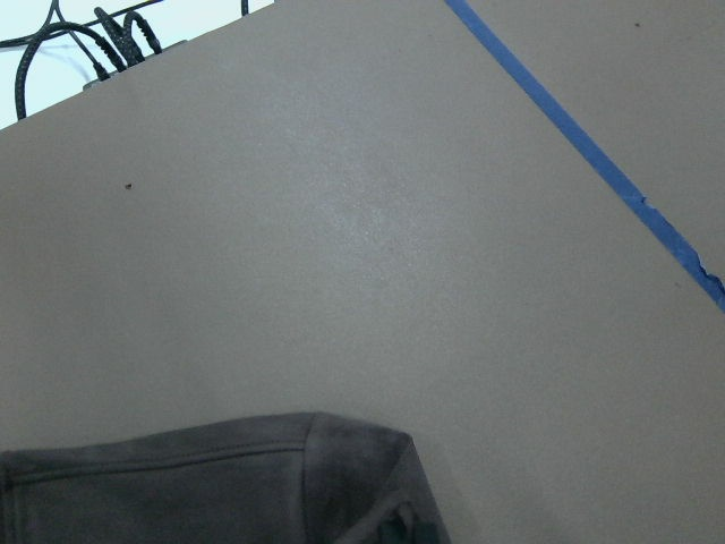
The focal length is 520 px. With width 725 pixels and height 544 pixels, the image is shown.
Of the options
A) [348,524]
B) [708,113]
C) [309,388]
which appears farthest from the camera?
[708,113]

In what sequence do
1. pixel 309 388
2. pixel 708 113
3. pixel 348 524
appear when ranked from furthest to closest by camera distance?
pixel 708 113, pixel 309 388, pixel 348 524

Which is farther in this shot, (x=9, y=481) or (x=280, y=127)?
(x=280, y=127)

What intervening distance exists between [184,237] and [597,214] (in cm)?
20.5

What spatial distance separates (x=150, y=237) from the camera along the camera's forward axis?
0.879ft

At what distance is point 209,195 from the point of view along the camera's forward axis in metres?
0.276

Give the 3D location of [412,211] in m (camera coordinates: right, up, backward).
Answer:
(0.025, 0.030, -0.263)

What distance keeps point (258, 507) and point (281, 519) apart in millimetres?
11

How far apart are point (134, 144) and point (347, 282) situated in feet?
0.490

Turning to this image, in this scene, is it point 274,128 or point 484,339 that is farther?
point 274,128

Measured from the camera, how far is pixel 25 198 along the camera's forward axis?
0.932 feet

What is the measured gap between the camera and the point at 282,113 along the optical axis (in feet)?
0.964

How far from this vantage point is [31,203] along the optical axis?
0.282 meters

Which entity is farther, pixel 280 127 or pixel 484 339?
pixel 280 127

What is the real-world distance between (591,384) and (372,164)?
149 mm

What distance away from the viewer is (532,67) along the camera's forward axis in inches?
11.55

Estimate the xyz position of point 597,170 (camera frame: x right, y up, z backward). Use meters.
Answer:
(0.118, 0.050, -0.264)

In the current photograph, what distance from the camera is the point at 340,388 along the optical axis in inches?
9.02

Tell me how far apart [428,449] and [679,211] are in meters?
0.165

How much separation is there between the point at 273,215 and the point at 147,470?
130 mm

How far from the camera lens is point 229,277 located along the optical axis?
25.5cm

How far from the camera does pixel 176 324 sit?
247 mm

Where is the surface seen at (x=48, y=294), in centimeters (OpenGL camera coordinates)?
(-15.6, -1.2, -25.9)
